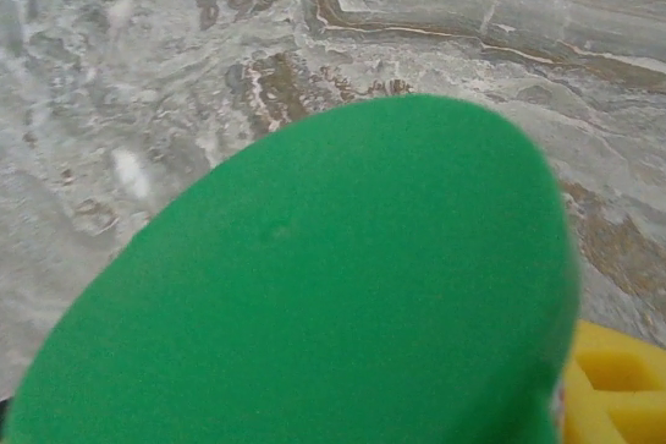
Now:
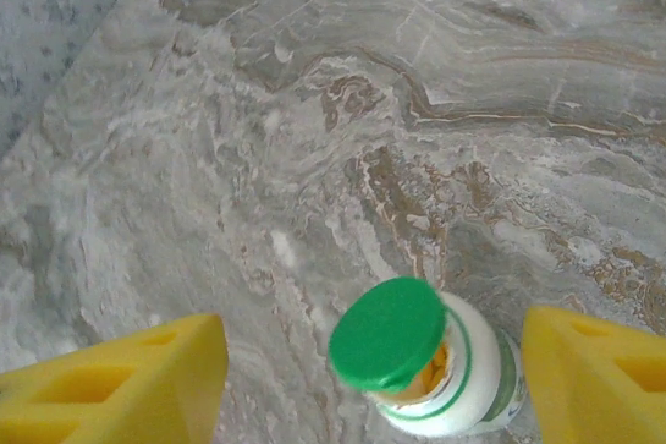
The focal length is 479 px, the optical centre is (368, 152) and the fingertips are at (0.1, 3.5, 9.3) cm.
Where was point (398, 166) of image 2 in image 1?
[300, 78]
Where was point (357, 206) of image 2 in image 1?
[243, 122]
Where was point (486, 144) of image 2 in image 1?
[411, 61]
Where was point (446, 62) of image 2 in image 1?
out of view
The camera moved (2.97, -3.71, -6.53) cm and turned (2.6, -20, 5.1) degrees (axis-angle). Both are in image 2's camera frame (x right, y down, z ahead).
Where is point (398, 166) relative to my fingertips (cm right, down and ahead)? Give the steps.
Match in image 1: (300, 78)
Lens distortion: small
Corrected for the turn = (300, 78) rotated by (-2.6, 20, -5.1) degrees = (463, 99)
Shift in y = 99 − 166 = -67 px
Pixels from centre = 99 − 152 = -53 px
Depth = (focal length × move down − pixels from centre × move ahead) ÷ shift = (479 × (-3.71) − (-53) × (-6.53)) ÷ (-67) = (-1777.09 − 346.09) ÷ (-67) = -2123.18 ÷ (-67) = 31.7 cm
Right of the camera = (x − centre x) × depth ÷ focal length = (398 − 368) × 31.7 ÷ 479 = 2.0 cm
Down from the camera = (y − centre y) × depth ÷ focal length = (166 − 152) × 31.7 ÷ 479 = 0.9 cm
Offset = (right, down, depth) − fingertips = (2.0, 0.9, 31.7) − (0.1, 3.5, 9.3) = (1.9, -2.6, 22.4) cm
Is that point where the fingertips would close? no
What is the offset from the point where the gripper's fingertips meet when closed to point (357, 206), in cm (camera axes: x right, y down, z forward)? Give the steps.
Match in image 1: (243, 122)
Lens distortion: small
Corrected for the turn = (243, 122) rotated by (-2.6, 20, -5.1) degrees = (412, 148)
Shift in y = 148 − 206 = -58 px
Pixels from centre = 148 − 152 = -4 px
Depth = (focal length × move down − pixels from centre × move ahead) ÷ shift = (479 × (-3.71) − (-4) × (-6.53)) ÷ (-58) = (-1777.09 − 26.12) ÷ (-58) = -1803.21 ÷ (-58) = 31.1 cm
Right of the camera = (x − centre x) × depth ÷ focal length = (357 − 368) × 31.1 ÷ 479 = -0.7 cm
Down from the camera = (y − centre y) × depth ÷ focal length = (206 − 152) × 31.1 ÷ 479 = 3.5 cm
Offset = (right, down, depth) − fingertips = (-0.7, 3.5, 31.1) − (0.1, 3.5, 9.3) = (-0.8, 0.0, 21.8) cm
Is that point where the fingertips would close? no
